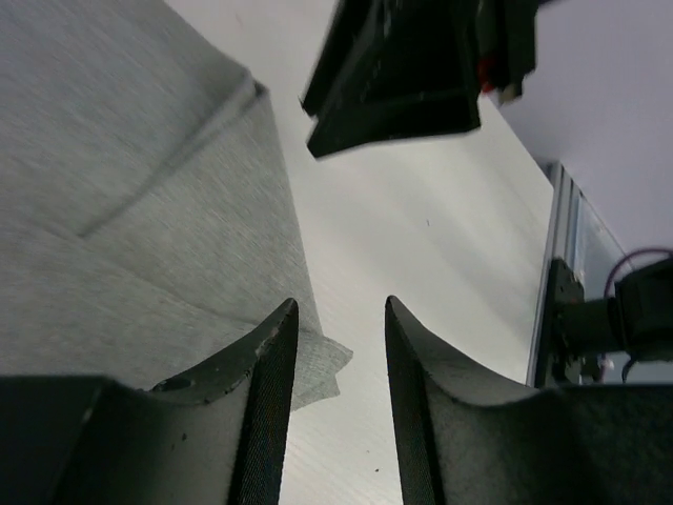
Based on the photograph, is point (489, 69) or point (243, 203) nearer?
point (489, 69)

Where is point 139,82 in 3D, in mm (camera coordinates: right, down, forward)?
(-121, -102, 243)

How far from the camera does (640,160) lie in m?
0.617

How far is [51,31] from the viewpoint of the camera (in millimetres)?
219

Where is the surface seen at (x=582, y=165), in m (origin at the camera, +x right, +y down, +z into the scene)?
(0.387, -0.143, 0.660)

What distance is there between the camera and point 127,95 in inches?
9.30

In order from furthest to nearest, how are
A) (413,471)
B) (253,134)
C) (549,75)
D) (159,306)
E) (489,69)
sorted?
(549,75) > (253,134) > (159,306) > (489,69) > (413,471)

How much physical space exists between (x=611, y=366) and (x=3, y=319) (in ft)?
2.057

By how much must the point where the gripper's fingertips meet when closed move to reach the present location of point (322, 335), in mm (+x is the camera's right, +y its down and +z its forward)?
(-12, 35, 124)

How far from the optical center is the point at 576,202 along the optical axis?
25.64 inches

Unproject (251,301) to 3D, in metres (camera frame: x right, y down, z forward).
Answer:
(-0.054, 0.028, 0.246)

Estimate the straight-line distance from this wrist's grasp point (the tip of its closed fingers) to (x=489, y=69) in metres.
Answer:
0.110

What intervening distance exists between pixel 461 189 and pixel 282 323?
0.368m

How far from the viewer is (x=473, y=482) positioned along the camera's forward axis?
5.7 centimetres

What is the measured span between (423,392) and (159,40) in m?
0.278

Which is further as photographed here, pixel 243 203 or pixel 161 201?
pixel 243 203

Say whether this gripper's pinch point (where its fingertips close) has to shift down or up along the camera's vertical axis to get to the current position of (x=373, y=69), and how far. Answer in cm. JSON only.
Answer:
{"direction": "up", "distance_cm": 9.3}

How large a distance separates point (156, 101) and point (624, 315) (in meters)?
0.452

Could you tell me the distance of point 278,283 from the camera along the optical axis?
26.2 cm

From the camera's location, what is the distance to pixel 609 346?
42.9 centimetres

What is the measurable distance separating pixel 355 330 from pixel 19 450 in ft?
0.885

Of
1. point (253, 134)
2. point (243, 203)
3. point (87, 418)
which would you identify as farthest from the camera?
point (253, 134)

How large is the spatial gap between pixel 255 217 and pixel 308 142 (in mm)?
80

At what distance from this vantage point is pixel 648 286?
39.3cm

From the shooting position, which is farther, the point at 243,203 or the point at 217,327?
the point at 243,203

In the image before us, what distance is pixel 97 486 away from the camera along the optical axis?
0.036m

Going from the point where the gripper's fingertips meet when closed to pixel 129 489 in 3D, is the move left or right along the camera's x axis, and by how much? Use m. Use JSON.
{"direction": "left", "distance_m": 0.020}
